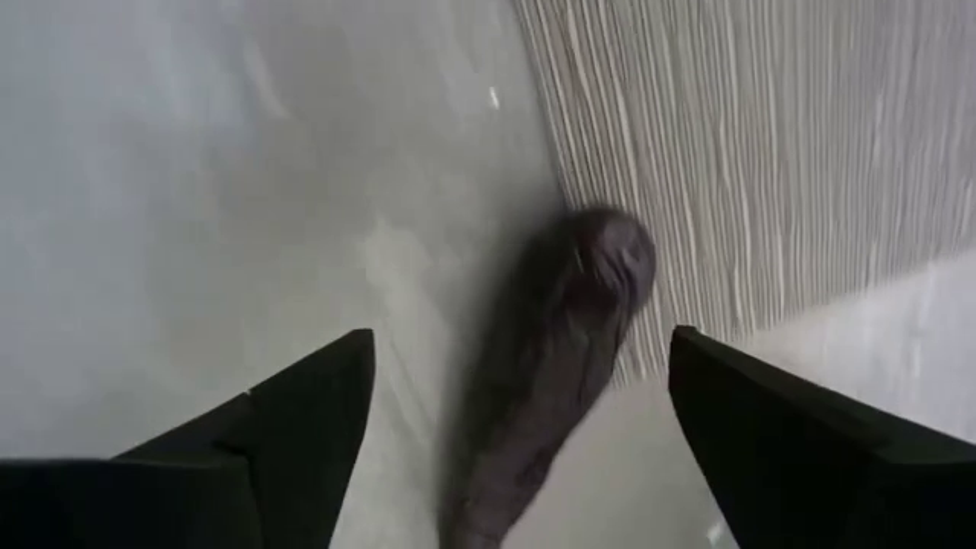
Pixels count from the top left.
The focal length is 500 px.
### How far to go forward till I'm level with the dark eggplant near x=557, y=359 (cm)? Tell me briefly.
3.0 centimetres ahead.

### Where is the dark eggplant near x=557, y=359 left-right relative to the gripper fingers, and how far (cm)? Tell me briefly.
That's 1.0 centimetres right.

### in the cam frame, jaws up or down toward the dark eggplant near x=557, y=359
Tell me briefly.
Should be down.

